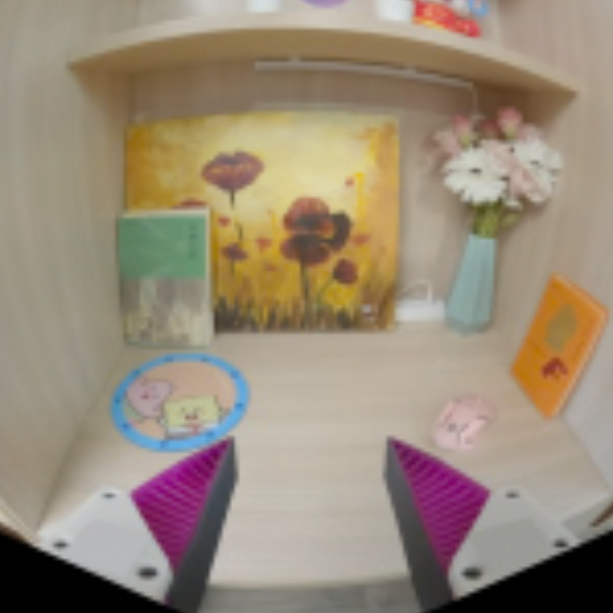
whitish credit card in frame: No
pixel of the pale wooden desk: (306,462)
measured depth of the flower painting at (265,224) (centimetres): 61.0
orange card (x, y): (561,343)
